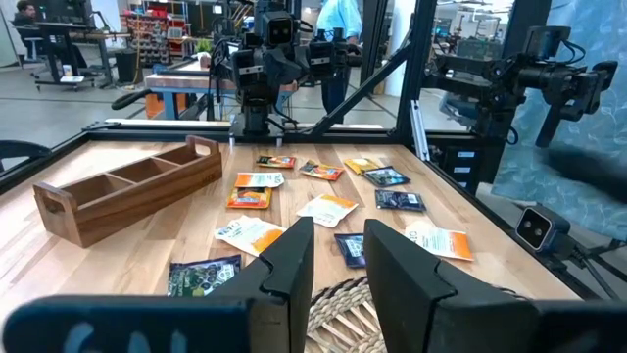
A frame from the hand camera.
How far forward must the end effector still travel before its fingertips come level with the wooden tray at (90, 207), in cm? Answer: Approx. 23.3cm.
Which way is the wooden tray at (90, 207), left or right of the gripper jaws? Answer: Left.
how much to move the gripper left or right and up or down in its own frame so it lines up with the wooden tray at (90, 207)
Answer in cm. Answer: 27.1cm left and 9.9cm down.
